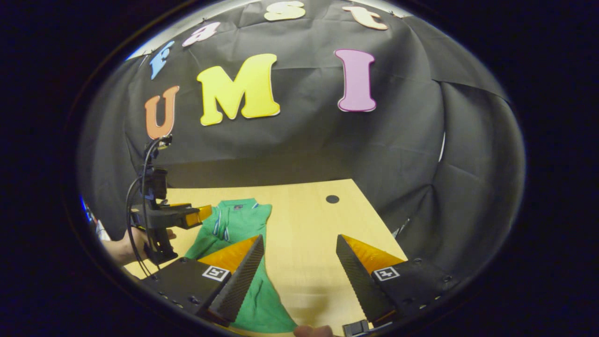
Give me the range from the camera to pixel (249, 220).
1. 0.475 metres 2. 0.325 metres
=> 1. 0.475 metres
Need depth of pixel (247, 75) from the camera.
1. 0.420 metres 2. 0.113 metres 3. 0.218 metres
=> 1. 0.420 metres
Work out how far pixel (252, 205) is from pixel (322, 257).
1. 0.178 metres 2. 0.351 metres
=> 2. 0.351 metres
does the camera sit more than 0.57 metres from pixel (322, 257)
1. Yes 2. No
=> 2. No
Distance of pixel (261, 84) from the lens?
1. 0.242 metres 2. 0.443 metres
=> 2. 0.443 metres
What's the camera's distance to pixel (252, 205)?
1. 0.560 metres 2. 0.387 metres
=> 1. 0.560 metres
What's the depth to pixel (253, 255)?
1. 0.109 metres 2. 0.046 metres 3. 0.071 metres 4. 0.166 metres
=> 1. 0.109 metres
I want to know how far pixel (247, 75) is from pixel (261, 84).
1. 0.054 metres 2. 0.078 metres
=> 2. 0.078 metres
